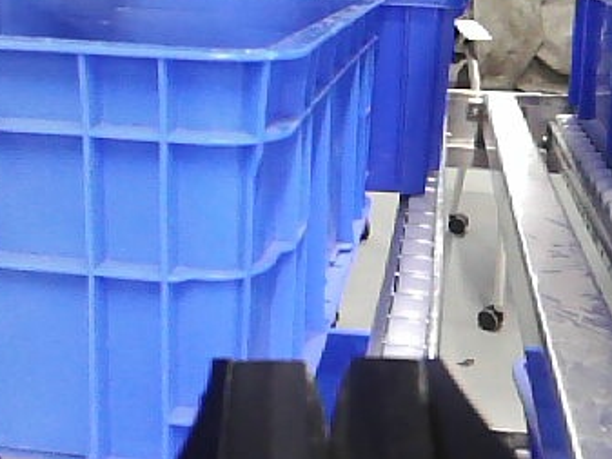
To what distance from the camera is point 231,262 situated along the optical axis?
0.295 metres

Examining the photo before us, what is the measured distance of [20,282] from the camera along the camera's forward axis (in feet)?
1.015

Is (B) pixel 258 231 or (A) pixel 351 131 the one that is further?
(A) pixel 351 131

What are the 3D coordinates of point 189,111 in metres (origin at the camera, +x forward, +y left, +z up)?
(0.275, 0.036, 0.036)

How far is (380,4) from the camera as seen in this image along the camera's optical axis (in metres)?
0.656

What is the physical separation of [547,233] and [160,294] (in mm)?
359

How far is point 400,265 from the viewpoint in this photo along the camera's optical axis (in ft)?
1.945

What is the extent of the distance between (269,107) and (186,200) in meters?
0.040

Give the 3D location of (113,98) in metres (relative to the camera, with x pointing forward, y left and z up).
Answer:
(0.276, 0.059, 0.040)

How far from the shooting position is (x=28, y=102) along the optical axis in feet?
0.917

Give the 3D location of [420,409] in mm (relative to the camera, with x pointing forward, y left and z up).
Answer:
(102, -13, -20)

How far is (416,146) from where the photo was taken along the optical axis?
2.288ft

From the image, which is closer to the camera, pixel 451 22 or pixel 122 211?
pixel 122 211

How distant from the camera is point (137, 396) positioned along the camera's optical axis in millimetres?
320

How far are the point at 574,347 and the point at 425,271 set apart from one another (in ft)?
0.540

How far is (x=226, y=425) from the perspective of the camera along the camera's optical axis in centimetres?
9.9

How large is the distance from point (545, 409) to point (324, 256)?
12.8 cm

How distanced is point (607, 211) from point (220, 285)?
0.474 meters

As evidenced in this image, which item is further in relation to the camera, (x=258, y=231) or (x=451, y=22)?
(x=451, y=22)

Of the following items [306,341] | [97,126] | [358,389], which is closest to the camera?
[358,389]

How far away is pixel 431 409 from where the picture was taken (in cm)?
10.2

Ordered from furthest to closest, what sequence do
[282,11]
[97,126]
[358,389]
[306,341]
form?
[282,11] → [306,341] → [97,126] → [358,389]

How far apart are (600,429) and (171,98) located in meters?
0.220
